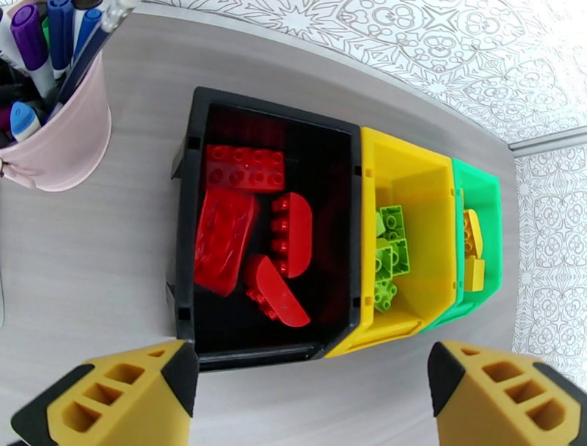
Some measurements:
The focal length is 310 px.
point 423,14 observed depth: 10 in.
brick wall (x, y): Not in view.
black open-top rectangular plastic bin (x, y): 193,221
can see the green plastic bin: Yes.
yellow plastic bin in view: Yes.
